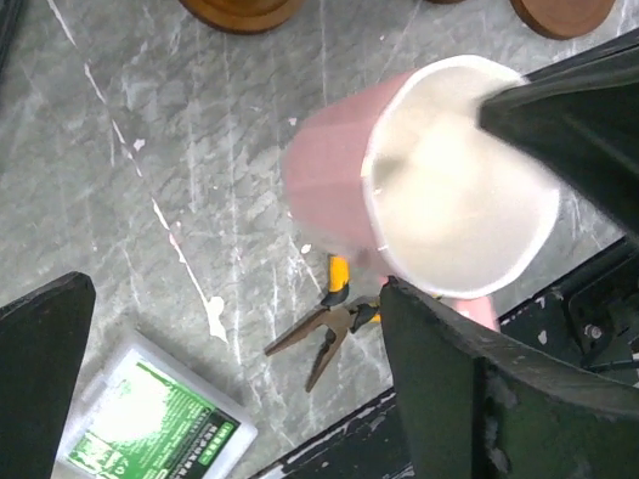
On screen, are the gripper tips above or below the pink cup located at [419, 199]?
below

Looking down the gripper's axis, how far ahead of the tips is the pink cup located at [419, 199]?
7.5 cm

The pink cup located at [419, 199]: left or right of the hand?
right

